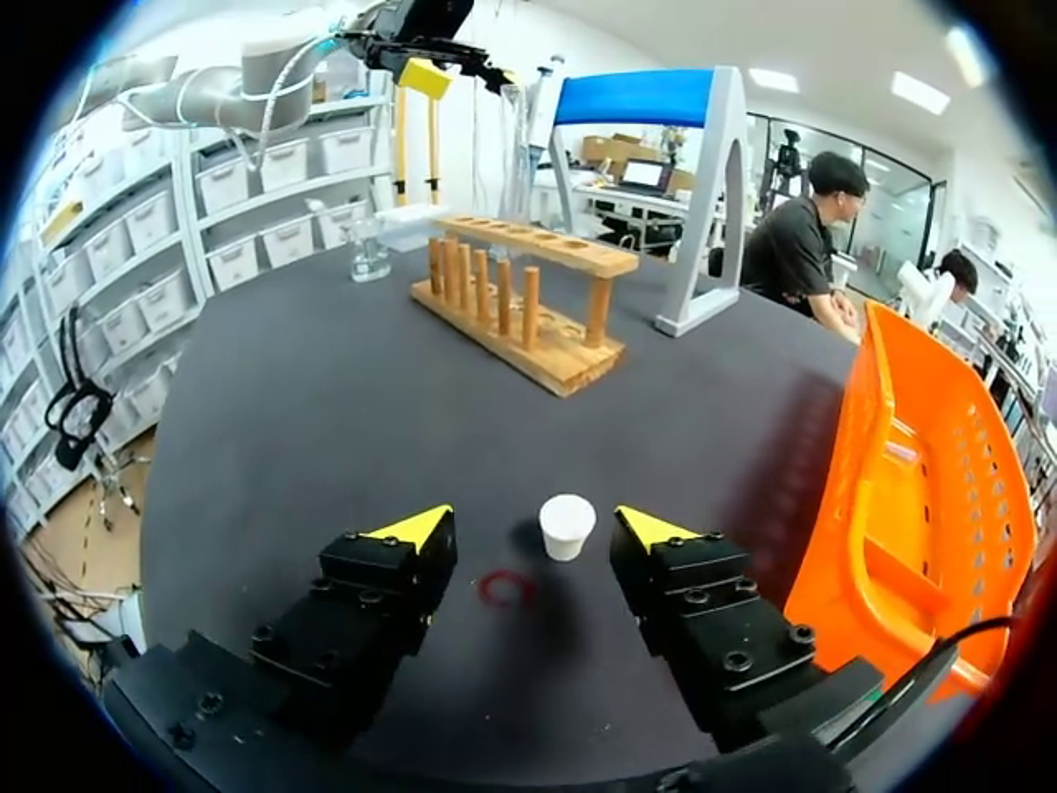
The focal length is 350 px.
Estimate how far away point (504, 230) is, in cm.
26.6
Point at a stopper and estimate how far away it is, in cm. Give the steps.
Pixel: (565, 524)
Edge pixels: (540, 528), (592, 528)
Apparent size = 592 - 540 = 52 px
Actual size ≈ 1.9 cm
Distance = focal length * actual size / apparent size = 350 * 1.9 / 52 = 12.8 cm
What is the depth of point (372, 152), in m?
1.531
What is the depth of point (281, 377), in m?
0.247
